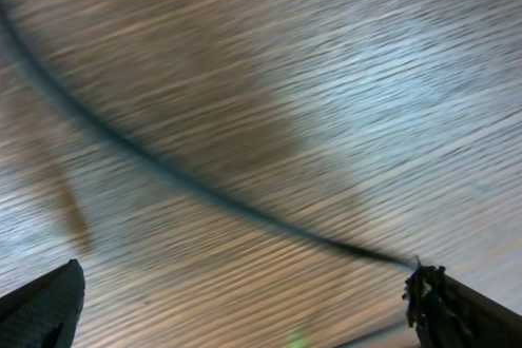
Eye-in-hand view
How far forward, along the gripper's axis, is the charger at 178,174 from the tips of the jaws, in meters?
0.016 meters.
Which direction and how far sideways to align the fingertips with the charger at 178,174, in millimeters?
Left: 20 millimeters.
